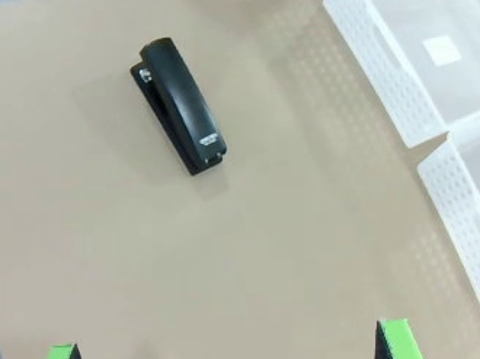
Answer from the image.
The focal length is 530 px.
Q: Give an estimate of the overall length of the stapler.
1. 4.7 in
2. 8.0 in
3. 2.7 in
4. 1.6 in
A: 1. 4.7 in
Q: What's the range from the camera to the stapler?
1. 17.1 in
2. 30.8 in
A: 1. 17.1 in
